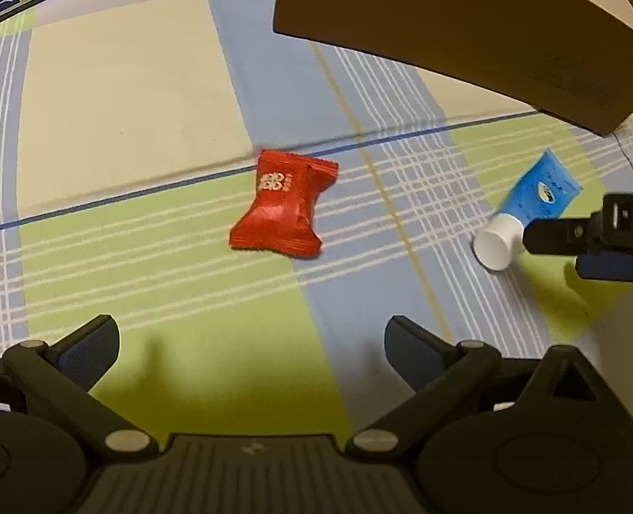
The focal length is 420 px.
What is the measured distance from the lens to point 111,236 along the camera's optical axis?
0.210 m

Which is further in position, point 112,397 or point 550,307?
point 550,307

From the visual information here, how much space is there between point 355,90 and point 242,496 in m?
0.278

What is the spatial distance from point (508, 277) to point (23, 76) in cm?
36.1

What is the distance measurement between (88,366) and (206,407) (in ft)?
0.313

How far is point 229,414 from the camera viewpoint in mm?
194

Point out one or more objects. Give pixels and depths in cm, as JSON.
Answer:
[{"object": "red crinkled sweet wrapper", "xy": [283, 211], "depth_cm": 21.5}]

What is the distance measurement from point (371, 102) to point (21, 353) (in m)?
0.263

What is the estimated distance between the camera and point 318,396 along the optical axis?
20.7 cm

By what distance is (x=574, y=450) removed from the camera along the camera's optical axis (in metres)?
0.056

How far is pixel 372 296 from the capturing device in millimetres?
233

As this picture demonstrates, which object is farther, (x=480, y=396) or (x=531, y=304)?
(x=531, y=304)

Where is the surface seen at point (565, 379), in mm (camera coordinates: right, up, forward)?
(59, -30, 84)

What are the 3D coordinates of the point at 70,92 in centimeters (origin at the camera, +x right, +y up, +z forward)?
(-16.1, 10.9, 23.1)

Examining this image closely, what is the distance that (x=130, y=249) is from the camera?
0.210 meters

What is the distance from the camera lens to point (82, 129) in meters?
0.225

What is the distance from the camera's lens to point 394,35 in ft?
0.914
